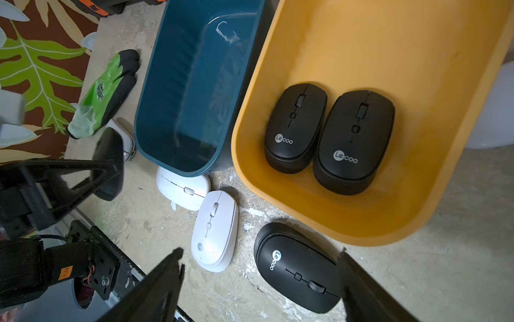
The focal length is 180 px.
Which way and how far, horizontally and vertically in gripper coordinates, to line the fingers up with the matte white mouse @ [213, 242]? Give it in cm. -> left by 5.4 cm, down by 9.8 cm
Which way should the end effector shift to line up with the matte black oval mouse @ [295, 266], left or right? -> right
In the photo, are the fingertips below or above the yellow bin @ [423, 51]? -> below
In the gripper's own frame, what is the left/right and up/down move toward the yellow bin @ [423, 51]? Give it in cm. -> right by 15.9 cm, up by 9.7 cm
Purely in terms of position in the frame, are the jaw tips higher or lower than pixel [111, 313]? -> higher
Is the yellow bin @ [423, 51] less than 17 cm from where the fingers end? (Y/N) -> N
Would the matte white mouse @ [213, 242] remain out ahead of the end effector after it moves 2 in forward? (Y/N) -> Y
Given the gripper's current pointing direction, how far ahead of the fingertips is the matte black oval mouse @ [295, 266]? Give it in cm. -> 5.8 cm
